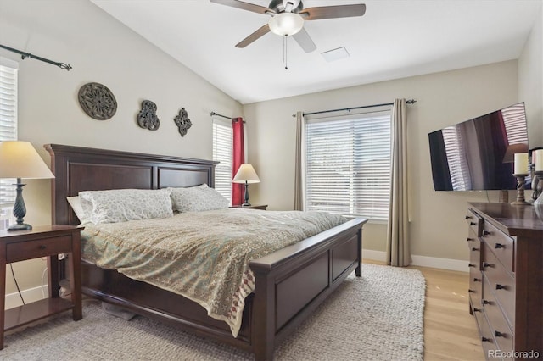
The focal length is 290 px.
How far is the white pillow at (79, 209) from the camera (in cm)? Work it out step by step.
Edges: (72, 196), (83, 223)
Actual span ~ 28.9 cm
Apparent span = sqrt((83 - 72)**2 + (223 - 196)**2) = 29 px
Depth = focal length * actual span / apparent span = 290 * 28.9 / 29 = 289.0 cm
